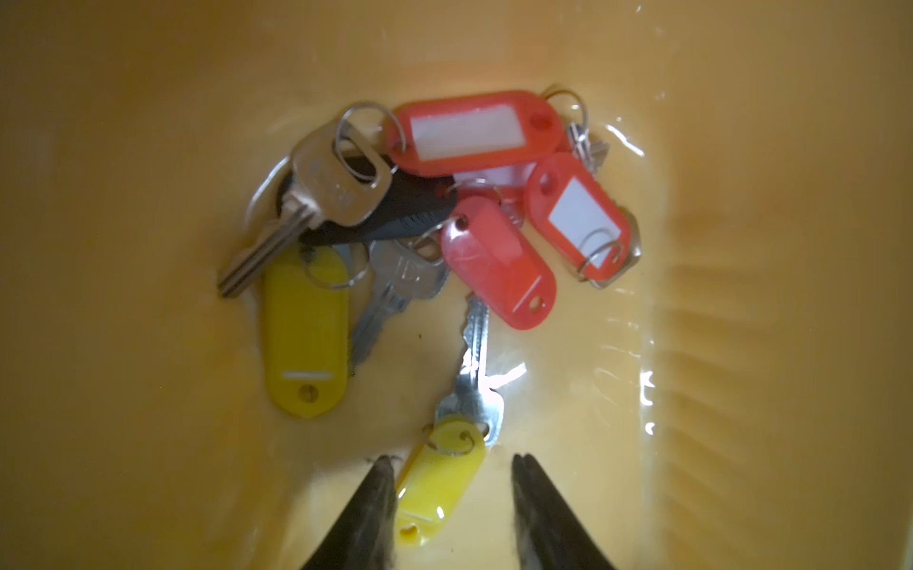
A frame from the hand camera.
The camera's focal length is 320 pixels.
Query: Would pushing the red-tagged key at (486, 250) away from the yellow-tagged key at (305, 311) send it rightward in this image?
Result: yes
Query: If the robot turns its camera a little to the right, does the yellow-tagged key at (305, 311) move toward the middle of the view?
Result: no
